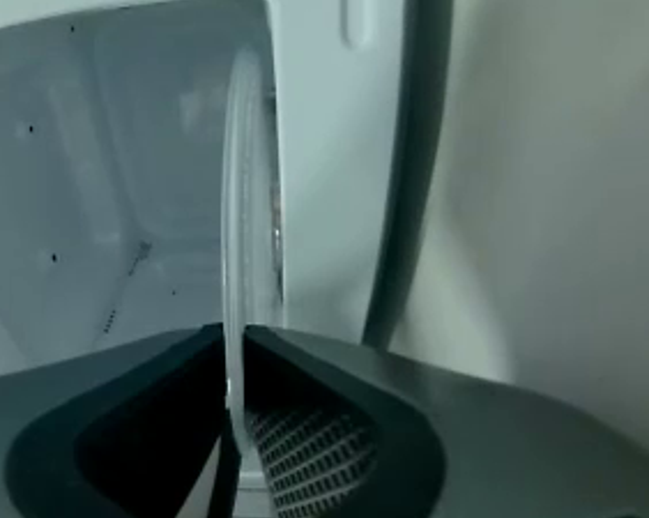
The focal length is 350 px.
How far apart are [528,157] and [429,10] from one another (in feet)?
0.17

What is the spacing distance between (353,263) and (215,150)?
28.2 centimetres

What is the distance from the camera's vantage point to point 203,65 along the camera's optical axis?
0.888 feet

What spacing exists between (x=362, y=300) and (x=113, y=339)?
28.6 centimetres

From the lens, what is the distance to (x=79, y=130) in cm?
25.8

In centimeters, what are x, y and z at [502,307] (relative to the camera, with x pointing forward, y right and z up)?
(9.3, 4.7, -1.4)

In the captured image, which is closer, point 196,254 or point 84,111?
point 84,111

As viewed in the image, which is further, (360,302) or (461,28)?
(360,302)

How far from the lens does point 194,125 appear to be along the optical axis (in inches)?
12.34

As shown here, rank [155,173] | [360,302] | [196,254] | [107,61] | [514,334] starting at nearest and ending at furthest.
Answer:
[514,334]
[360,302]
[107,61]
[155,173]
[196,254]

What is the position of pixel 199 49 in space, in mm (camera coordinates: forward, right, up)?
(258, -107, 186)

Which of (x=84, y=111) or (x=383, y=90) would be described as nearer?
(x=383, y=90)

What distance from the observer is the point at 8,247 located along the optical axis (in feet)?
0.60

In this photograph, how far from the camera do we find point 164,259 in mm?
400

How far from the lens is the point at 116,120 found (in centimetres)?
29.1

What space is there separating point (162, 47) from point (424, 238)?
0.28 meters

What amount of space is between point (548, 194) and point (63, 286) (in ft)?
1.09

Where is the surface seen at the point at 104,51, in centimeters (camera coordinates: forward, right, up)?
(23.7, -19.9, 18.6)

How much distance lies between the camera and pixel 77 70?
0.742 feet

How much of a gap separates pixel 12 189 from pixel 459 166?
0.909 feet

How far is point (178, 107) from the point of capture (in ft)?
0.97

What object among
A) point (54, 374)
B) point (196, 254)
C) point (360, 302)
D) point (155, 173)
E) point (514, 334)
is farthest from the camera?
point (196, 254)

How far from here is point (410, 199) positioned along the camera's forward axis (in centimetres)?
12.6
